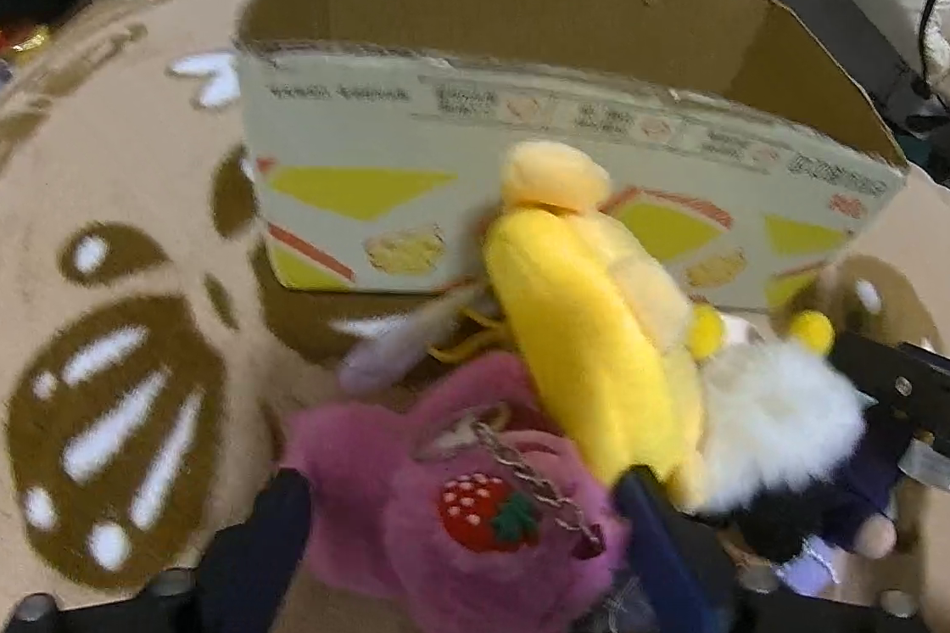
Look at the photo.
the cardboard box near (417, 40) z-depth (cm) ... 24
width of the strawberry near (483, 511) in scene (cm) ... 2
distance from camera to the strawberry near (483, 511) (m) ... 0.10
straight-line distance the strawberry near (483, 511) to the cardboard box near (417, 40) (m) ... 0.24
